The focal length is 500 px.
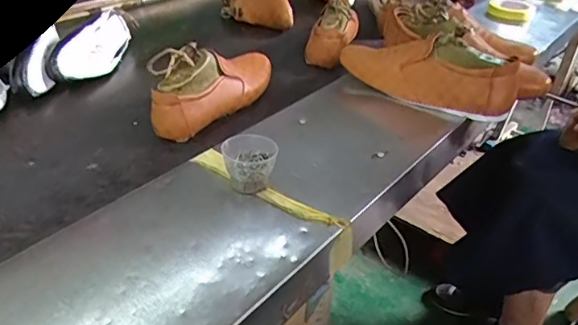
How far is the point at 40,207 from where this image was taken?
612 mm

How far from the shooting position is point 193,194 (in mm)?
577

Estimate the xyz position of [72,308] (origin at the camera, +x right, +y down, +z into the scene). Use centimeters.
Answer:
(-19.1, 12.9, 44.0)

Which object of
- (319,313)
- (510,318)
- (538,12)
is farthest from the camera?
(538,12)

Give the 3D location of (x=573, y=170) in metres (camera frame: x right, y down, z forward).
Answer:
(0.507, 0.014, 0.889)

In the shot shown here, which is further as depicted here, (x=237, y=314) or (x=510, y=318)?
(x=510, y=318)

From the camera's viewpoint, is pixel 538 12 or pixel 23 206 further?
pixel 538 12

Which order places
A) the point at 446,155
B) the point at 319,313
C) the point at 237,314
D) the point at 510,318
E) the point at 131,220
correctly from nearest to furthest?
the point at 237,314, the point at 131,220, the point at 446,155, the point at 319,313, the point at 510,318

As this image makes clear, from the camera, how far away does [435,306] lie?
132.7cm

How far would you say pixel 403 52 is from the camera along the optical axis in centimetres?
77.6

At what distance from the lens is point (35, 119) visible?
81.4 centimetres

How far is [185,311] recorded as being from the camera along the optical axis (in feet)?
1.455

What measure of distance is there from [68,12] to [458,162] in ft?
4.125

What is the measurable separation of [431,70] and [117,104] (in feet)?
1.713

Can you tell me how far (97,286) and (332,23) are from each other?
696 mm

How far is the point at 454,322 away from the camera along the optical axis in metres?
1.271

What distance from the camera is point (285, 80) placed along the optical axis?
92.5 cm

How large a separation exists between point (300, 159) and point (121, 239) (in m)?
0.246

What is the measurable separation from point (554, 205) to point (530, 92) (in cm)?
20.6

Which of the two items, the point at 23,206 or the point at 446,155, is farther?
the point at 446,155

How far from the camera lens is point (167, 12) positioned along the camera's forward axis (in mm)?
1351

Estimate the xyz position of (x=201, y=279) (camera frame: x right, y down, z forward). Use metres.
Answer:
(-0.083, 0.111, 0.473)

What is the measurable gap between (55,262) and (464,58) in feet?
1.976
